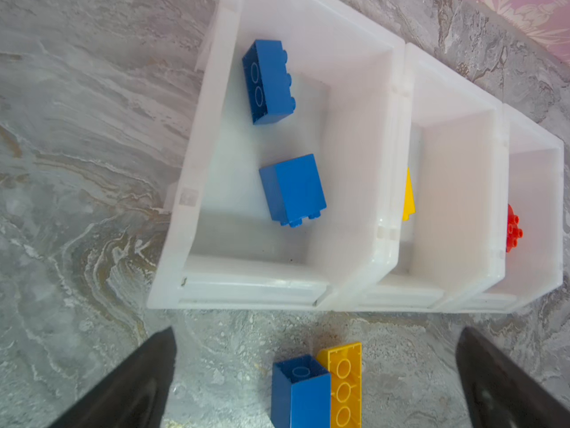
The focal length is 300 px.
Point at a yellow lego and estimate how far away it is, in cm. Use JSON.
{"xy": [341, 359], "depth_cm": 22.8}
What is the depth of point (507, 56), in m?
0.431
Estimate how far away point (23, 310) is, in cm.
15.7
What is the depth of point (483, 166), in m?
0.256
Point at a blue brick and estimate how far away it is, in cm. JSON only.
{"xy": [264, 59], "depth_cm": 20.0}
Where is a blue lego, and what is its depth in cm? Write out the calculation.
Pixel: (291, 177)
Edges: (286, 161), (301, 222)
Size in pixels = sqrt((301 - 286)^2 + (222 - 161)^2) = 63 px
Physical size: about 4.1 cm
Depth = focal length * physical size / size in pixels = 300 * 4.1 / 63 = 19.5 cm
